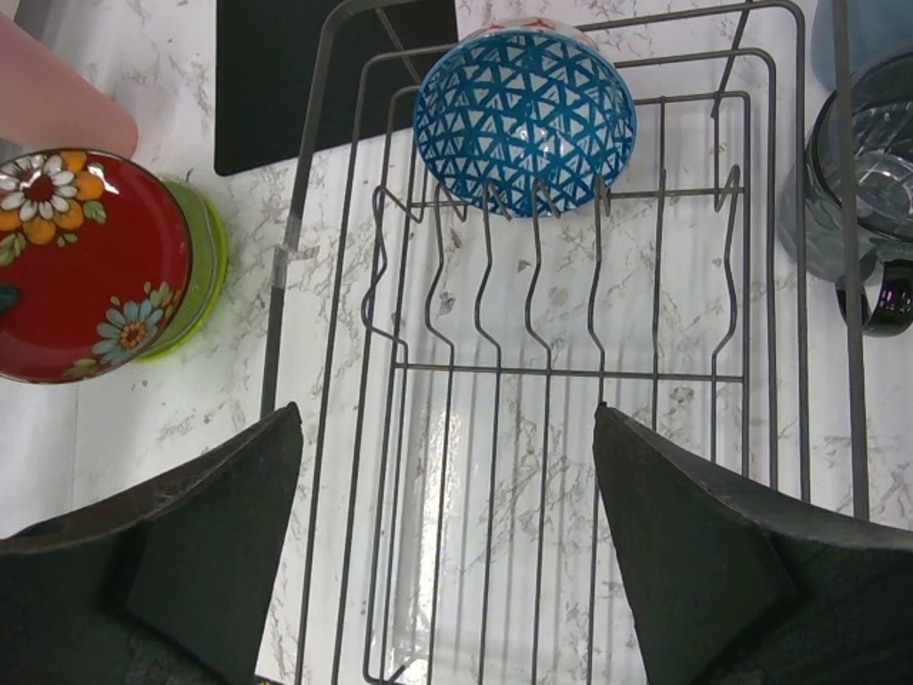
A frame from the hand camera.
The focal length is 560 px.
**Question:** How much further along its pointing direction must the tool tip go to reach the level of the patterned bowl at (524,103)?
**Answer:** 24.3 centimeters

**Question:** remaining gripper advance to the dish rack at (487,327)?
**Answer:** 16.7 centimeters

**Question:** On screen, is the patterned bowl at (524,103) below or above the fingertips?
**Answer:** above

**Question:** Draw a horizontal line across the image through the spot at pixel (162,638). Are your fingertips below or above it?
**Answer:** above

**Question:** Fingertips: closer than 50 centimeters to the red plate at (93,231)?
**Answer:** yes

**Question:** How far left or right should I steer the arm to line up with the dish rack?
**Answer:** right by 2.5 centimeters

